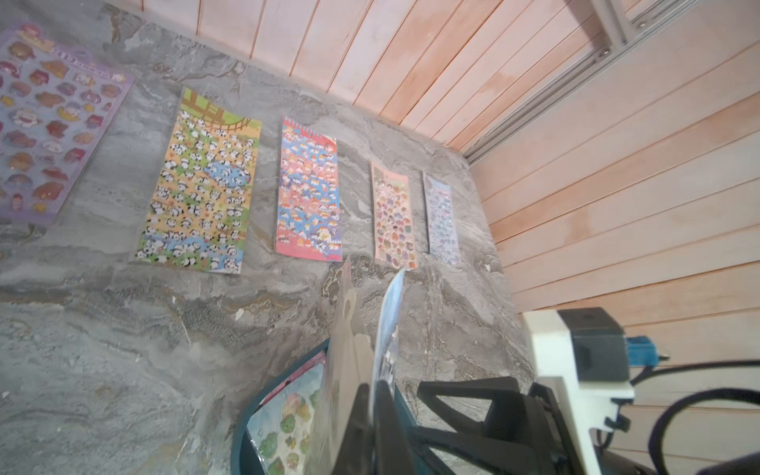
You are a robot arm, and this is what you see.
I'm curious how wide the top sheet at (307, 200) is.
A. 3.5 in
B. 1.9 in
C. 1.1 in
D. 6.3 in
A. 3.5 in
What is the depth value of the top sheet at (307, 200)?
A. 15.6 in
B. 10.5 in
A. 15.6 in
